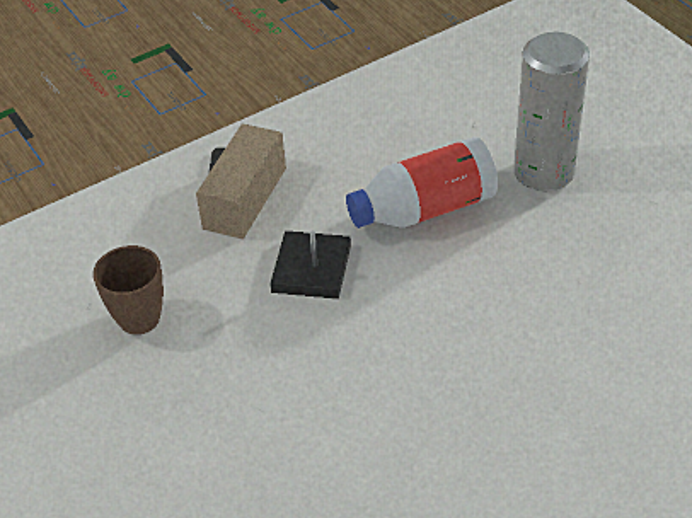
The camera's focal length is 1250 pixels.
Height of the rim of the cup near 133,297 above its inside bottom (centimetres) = 5.6
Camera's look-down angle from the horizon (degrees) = 46
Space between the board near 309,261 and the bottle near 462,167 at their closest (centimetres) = 0.9
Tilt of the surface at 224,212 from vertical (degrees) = 0
